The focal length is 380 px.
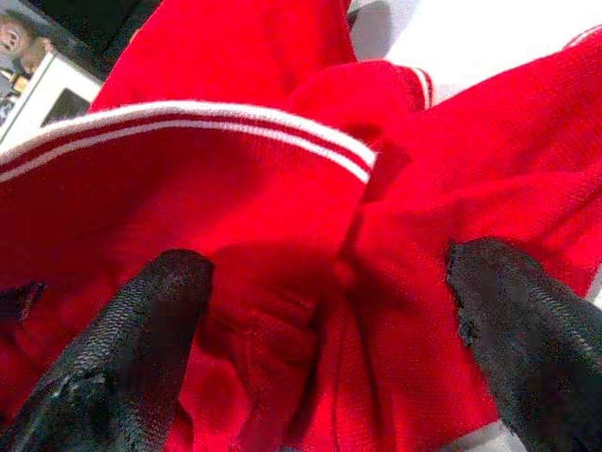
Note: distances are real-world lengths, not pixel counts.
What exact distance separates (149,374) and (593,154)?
112 millimetres

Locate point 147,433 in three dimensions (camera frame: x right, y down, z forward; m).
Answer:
(-0.026, 0.036, 0.064)

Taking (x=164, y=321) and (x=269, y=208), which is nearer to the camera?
(x=164, y=321)

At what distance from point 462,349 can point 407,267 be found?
0.079 feet

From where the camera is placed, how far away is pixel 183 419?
98mm

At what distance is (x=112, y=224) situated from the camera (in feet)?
0.34

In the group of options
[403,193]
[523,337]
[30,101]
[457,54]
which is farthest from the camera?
[30,101]

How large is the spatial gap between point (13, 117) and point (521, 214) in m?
1.27

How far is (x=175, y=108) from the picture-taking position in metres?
0.09

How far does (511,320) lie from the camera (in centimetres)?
7.5

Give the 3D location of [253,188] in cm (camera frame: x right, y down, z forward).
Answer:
(-1.3, -1.0, 10.5)

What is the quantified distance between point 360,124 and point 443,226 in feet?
0.13

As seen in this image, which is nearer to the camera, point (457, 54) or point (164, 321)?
point (164, 321)

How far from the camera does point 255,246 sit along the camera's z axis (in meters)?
0.10

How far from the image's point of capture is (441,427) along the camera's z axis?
92 millimetres

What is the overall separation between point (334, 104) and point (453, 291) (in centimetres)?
6.6

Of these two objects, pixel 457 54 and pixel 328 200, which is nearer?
pixel 328 200

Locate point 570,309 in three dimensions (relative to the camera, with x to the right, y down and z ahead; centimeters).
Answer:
(4.6, 1.5, 6.5)

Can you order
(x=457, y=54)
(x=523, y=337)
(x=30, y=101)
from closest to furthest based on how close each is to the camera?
1. (x=523, y=337)
2. (x=457, y=54)
3. (x=30, y=101)

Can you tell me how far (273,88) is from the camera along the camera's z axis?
14.7 centimetres

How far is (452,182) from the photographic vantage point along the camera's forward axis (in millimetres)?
100

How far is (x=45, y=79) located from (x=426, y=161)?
119.1 cm

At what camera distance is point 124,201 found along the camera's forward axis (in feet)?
0.34
